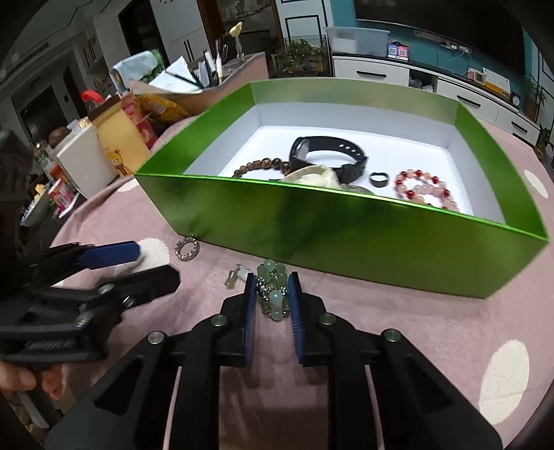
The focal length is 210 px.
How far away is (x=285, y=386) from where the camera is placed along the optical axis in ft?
0.31

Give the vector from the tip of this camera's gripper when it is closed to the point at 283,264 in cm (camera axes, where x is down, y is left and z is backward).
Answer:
(-1.0, -0.5, -1.2)

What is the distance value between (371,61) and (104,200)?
5.759ft

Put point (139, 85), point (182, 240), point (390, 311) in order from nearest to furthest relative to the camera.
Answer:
point (390, 311)
point (182, 240)
point (139, 85)

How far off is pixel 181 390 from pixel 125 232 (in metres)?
0.22

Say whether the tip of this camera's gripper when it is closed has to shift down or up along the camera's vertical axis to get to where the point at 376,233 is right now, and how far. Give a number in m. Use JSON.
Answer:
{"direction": "up", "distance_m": 0.033}

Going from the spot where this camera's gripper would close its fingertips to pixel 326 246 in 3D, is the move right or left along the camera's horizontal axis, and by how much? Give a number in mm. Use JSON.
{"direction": "right", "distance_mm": 27}

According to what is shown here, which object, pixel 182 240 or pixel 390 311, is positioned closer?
pixel 390 311

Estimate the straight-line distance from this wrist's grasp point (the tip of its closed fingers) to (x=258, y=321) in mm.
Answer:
27

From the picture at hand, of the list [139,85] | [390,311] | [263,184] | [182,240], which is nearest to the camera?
[263,184]

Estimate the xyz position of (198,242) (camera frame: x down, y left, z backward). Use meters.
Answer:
(0.015, 0.064, -0.175)

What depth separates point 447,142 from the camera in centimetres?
19.0

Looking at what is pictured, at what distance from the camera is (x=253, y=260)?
0.504 feet

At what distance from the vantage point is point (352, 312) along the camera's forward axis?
0.12 meters

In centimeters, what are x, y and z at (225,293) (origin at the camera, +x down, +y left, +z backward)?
(4.8, 3.4, -14.1)

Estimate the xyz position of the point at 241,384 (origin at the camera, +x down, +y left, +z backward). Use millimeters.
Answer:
(94, 19, -99)

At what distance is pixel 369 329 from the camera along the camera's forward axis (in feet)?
0.35

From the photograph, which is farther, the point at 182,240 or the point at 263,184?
the point at 182,240

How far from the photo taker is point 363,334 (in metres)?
0.07

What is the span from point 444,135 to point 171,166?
0.31 m

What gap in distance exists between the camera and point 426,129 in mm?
194

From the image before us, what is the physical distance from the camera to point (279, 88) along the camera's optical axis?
233 mm

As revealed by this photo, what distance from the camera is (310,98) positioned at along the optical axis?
0.23m

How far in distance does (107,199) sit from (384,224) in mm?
365

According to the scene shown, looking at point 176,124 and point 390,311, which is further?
point 176,124

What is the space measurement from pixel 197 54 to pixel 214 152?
270.6cm

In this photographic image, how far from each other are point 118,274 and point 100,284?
113 millimetres
